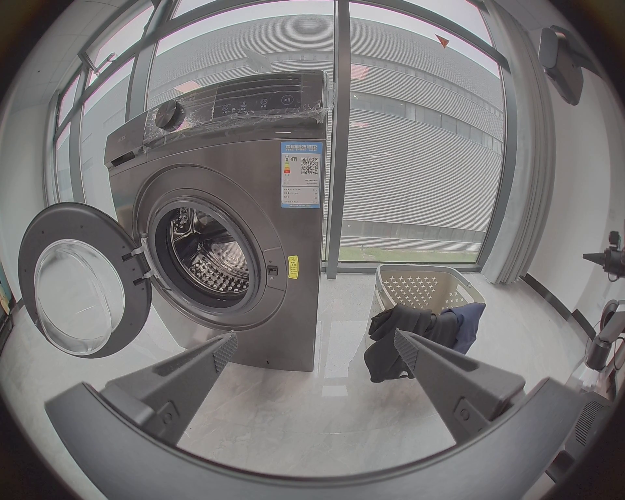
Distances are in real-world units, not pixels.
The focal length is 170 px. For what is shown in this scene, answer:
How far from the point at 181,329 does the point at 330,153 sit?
1062 millimetres

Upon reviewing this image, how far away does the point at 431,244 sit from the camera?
1190 mm

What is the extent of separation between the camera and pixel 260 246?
13.30 inches

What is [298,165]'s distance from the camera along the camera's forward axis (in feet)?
0.843

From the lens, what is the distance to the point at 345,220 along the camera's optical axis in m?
1.115

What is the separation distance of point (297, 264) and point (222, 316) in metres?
0.300

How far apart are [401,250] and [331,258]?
0.589 meters

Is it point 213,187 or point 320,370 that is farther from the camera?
point 320,370

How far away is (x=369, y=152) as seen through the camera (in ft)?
3.007

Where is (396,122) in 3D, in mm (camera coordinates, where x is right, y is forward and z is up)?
(524, 820, 788)

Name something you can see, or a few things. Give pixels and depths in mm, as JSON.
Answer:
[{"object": "washing machine", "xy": [260, 195], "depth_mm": 282}]

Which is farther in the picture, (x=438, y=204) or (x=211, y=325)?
(x=438, y=204)

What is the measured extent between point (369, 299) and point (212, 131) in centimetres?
100.5

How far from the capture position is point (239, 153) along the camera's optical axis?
0.817ft

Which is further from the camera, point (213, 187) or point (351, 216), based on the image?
point (351, 216)

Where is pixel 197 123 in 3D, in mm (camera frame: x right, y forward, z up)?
(-200, 216, 220)

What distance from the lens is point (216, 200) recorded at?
0.297 meters

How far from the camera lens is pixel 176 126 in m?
0.216
